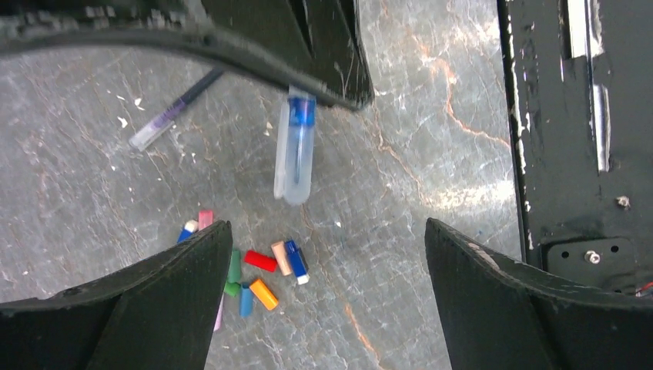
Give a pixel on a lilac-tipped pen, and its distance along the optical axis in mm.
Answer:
(171,116), 304 mm

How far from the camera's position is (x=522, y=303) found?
0.072 meters

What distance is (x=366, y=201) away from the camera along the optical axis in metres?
0.306

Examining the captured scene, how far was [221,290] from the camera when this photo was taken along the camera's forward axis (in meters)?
0.133

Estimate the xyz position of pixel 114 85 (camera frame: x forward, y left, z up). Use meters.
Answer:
(0.312, 0.206, 0.095)

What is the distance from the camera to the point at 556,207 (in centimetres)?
28.9

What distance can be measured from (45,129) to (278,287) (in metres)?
0.276

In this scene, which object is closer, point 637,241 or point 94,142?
point 637,241

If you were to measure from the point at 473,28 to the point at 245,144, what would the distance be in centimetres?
22.3

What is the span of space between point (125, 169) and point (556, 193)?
15.69 inches

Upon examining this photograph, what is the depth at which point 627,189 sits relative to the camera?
11.01 inches

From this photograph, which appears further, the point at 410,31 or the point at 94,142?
the point at 94,142

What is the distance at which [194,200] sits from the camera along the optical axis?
0.320 meters

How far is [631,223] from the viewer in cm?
28.3

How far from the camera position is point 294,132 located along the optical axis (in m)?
0.132

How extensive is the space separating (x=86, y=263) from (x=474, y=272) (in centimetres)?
38.5

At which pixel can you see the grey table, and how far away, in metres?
(401, 154), 0.297 metres

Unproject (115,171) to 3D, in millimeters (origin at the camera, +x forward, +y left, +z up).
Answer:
(323, 211, 14)
